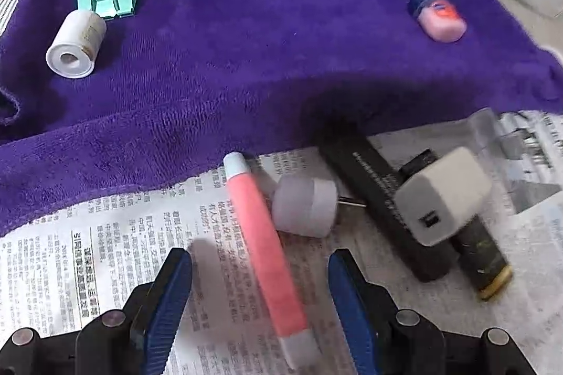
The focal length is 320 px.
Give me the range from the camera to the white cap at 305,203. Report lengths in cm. 11.7 cm
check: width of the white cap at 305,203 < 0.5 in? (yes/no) No
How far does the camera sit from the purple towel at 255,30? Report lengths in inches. 6.9 in
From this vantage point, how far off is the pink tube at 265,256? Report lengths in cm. 11.2 cm
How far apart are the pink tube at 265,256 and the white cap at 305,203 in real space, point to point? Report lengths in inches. 0.9 in
